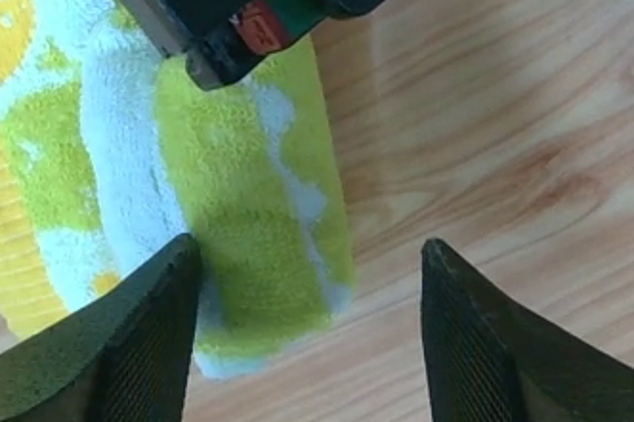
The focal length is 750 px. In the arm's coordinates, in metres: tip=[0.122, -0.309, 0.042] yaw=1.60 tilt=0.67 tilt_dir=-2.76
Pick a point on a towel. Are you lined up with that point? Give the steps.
Towel: pixel (79, 149)
Where the gripper would land if lowered vertically: (313, 261)
Error right in the picture ≈ -0.058 m
Error up in the picture ≈ 0.018 m
Picture right, in the arm's axes = (cos(yaw), sin(yaw)) = (cos(1.60), sin(1.60)) = (-0.029, 1.000)
Picture up, in the arm's axes = (-sin(yaw), cos(yaw)) = (-1.000, -0.029)
Move = error right × picture right + error up × picture up = -0.058 × (-0.029, 1.000) + 0.018 × (-1.000, -0.029) = (-0.016, -0.059) m
Goal = tip + move = (0.122, -0.309) + (-0.016, -0.059) = (0.106, -0.368) m
Distance to move = √((-0.016)² + (-0.059)²) = 0.061 m
Lined up (within 0.02 m)? 0.061 ≥ 0.02, so no
